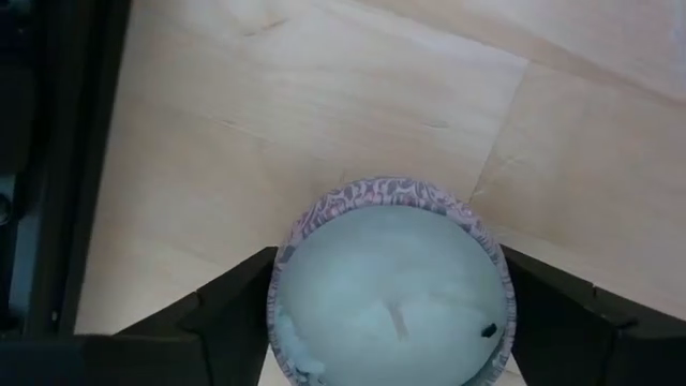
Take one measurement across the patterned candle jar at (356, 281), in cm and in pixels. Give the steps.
Actual span ≈ 5.6 cm
Edges: (271, 281), (509, 281)
Span in the image = 509 - 271 = 238 px
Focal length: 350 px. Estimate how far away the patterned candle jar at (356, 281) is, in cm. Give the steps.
Depth = focal length * actual span / span in the image = 350 * 5.6 / 238 = 8.2 cm
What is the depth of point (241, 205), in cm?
12.6
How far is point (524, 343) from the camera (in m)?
0.083
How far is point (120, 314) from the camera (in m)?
0.144
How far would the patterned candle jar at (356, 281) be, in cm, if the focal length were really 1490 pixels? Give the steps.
Depth = focal length * actual span / span in the image = 1490 * 5.6 / 238 = 35.1 cm
